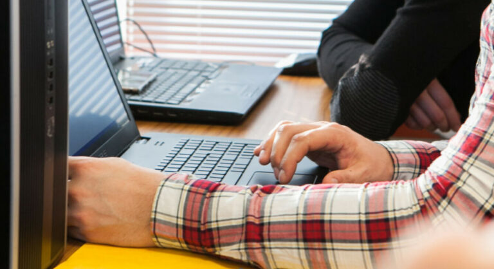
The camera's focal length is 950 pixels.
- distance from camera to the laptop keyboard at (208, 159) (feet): 4.5
